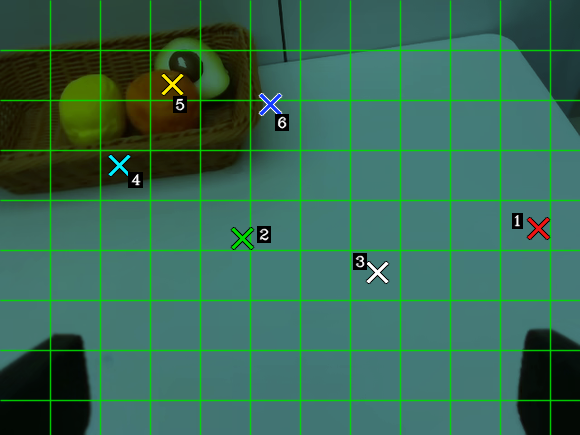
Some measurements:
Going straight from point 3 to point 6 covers 25.9 centimetres.
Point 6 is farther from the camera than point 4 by 10.4 centimetres.
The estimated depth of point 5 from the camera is 52.2 centimetres.
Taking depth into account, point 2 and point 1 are 25.4 centimetres apart.
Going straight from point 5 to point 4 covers 9.2 centimetres.
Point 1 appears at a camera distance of 46.6 centimetres.
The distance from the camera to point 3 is 45.1 centimetres.
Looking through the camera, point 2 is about 48.9 centimetres away.
